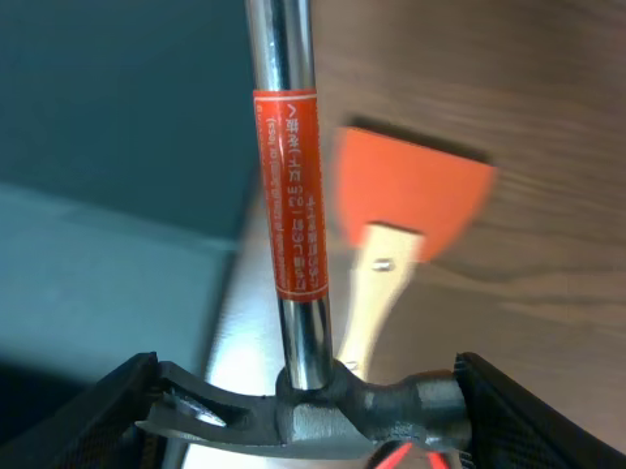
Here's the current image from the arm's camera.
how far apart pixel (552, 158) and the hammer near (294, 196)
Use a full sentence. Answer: The estimated distance from the hammer near (294, 196) to pixel (552, 158) is 0.267 m.
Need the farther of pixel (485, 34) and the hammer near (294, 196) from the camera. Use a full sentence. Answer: Ranking pixel (485, 34) and the hammer near (294, 196) by depth, the farther comes out as pixel (485, 34).
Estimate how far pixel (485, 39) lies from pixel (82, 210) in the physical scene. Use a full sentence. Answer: Between pixel (82, 210) and pixel (485, 39), the distance is 0.274 m.
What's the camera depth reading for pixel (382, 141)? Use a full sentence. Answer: In camera coordinates, pixel (382, 141) has a depth of 0.258 m.
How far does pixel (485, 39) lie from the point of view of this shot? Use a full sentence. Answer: Measured from the camera, pixel (485, 39) is 0.259 m away.
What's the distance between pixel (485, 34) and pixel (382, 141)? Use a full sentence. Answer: The direct distance between pixel (485, 34) and pixel (382, 141) works out to 0.090 m.
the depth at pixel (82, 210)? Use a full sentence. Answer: Looking through the camera, pixel (82, 210) is about 0.268 m away.
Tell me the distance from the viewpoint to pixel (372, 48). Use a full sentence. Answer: From where the picture was taken, pixel (372, 48) is about 0.256 m away.
